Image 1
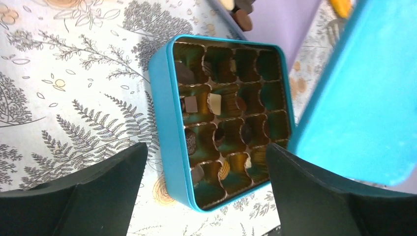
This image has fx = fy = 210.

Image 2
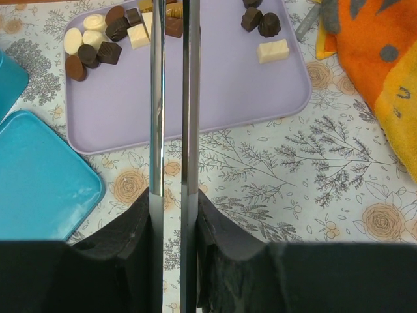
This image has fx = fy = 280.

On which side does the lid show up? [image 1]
right
